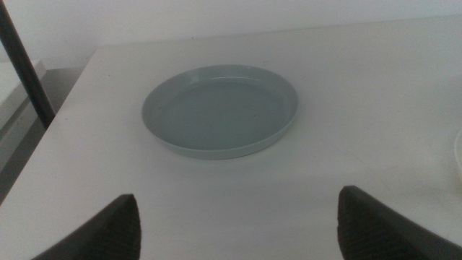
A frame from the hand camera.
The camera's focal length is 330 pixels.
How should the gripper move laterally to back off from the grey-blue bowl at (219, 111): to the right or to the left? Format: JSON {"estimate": "right"}
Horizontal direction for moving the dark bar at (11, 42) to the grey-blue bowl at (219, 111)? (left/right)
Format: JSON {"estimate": "right"}
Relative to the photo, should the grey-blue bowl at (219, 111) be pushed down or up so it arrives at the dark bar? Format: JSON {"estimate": "up"}
